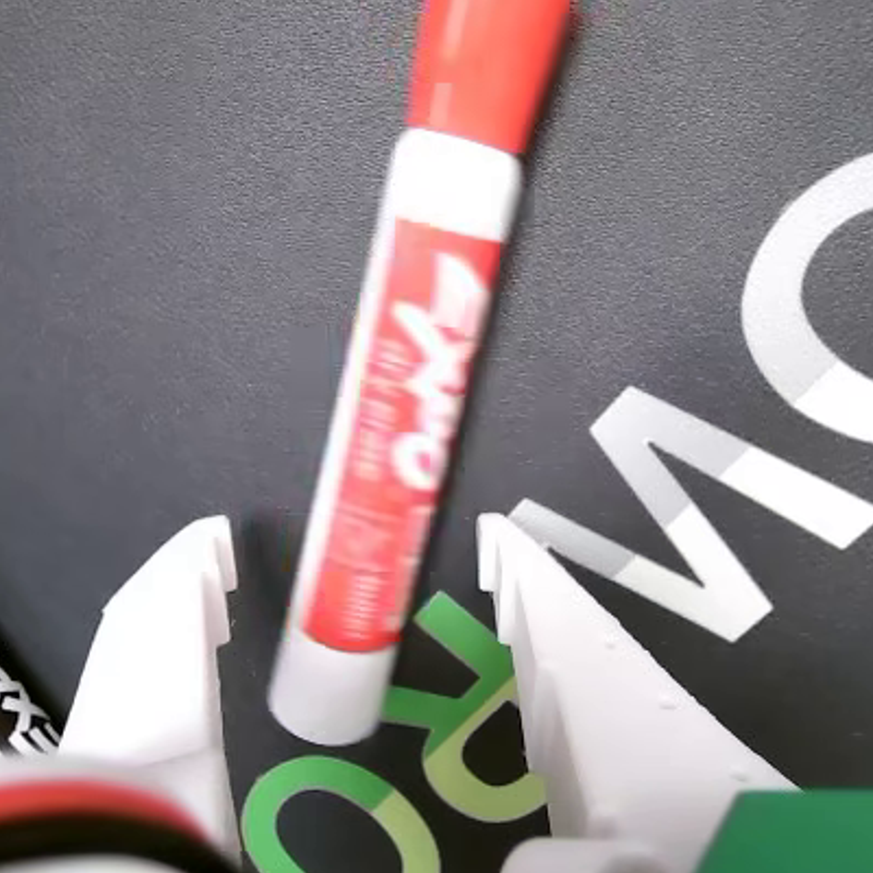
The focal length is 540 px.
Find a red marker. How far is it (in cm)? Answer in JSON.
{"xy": [496, 14], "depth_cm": 8.3}
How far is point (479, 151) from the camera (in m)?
0.089
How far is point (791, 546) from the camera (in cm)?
9.8
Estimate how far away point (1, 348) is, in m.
0.132
